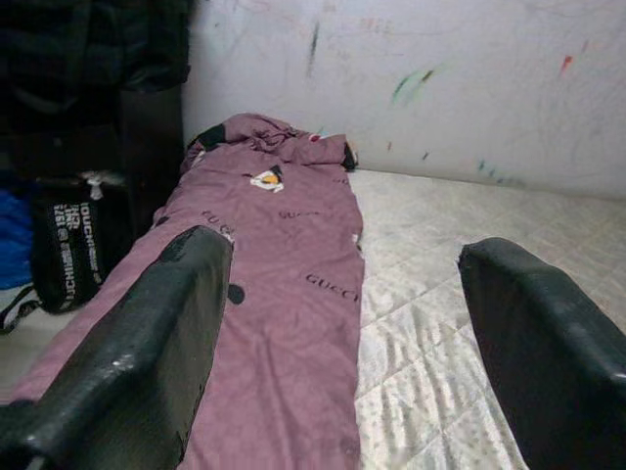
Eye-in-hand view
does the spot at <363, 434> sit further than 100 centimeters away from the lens nope
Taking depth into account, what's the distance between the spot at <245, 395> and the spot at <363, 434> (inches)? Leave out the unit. 5.8
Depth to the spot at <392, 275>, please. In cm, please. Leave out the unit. 77.1
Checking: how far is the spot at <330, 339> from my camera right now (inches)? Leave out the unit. 22.6
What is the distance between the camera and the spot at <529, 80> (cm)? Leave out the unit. 115.0
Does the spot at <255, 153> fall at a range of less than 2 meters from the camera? yep
